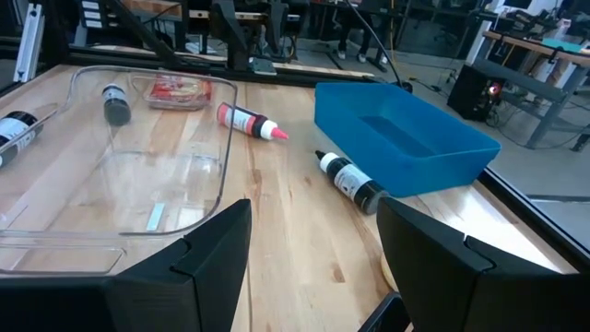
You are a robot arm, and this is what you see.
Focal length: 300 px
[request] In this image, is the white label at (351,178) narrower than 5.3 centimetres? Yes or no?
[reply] Yes
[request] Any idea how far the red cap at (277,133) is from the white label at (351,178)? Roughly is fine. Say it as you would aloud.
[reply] Fifteen centimetres
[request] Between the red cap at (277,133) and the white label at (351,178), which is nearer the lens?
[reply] The white label
